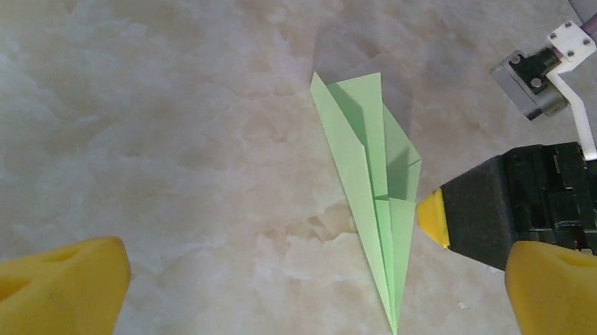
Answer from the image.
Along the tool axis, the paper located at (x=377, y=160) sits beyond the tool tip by 18.7 cm.
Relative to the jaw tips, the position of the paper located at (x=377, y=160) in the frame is higher.
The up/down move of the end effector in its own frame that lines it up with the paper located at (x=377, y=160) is 9.0 cm down.
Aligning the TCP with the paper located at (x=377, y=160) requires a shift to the right.
